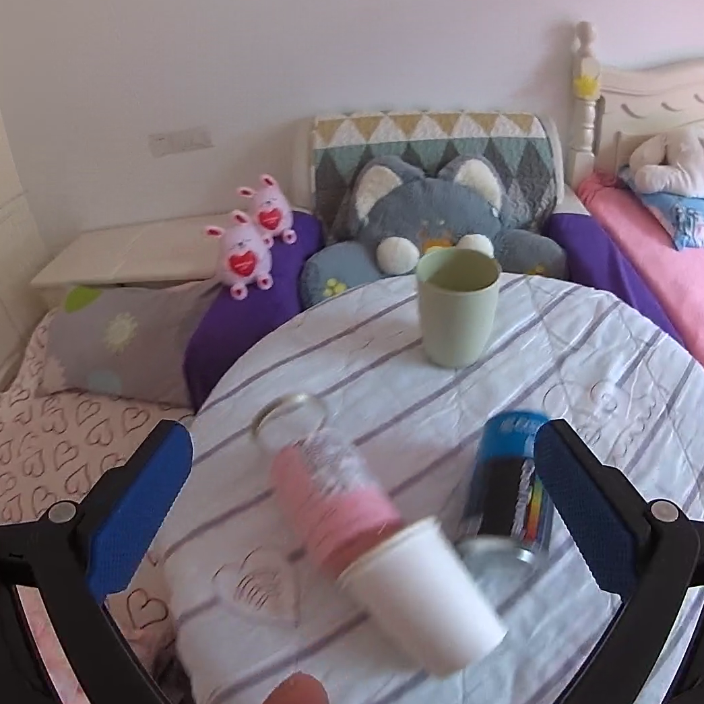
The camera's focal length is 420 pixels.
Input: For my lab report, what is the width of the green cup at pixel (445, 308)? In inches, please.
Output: 2.8
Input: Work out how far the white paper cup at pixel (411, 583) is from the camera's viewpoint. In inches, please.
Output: 7.6
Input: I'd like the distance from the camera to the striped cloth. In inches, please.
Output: 16.0
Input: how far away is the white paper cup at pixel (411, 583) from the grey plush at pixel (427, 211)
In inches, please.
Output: 33.6
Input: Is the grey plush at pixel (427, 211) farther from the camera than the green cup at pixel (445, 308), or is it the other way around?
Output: grey plush
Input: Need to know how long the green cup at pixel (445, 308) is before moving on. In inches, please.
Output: 4.7
